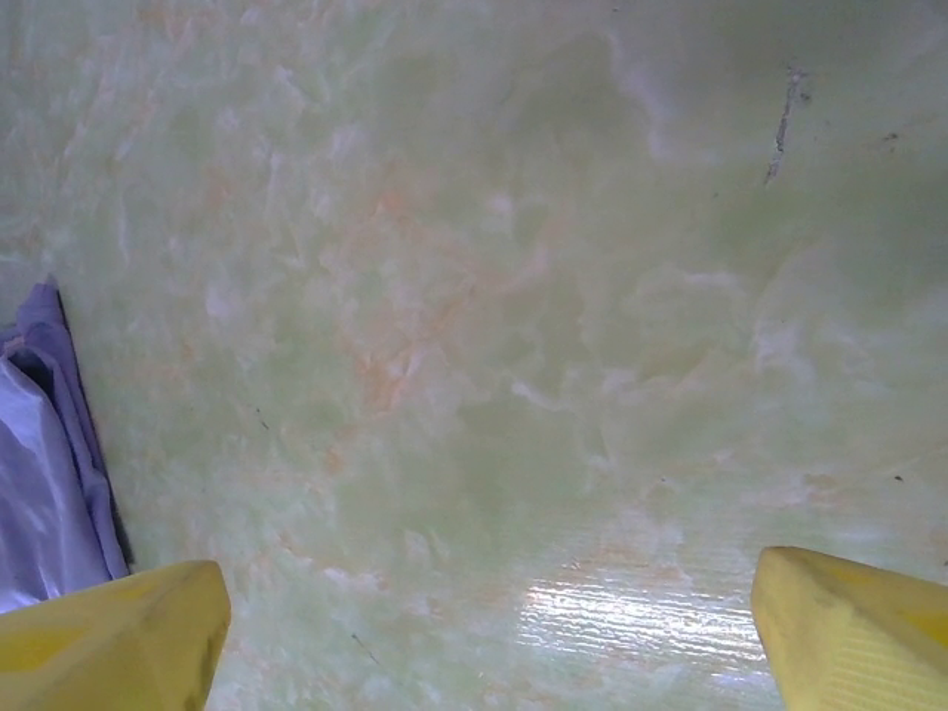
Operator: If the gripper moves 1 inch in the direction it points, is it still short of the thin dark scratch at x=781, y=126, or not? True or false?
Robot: True.
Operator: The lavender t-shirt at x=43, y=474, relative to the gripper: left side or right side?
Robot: Left.
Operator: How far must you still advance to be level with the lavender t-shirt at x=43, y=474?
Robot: 10.5 inches.
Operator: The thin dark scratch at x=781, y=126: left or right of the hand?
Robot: Right.
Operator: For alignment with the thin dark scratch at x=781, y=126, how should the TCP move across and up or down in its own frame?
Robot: Right: 3.0 inches; up: 2.5 inches.
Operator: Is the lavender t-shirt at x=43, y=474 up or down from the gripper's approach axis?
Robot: Down.
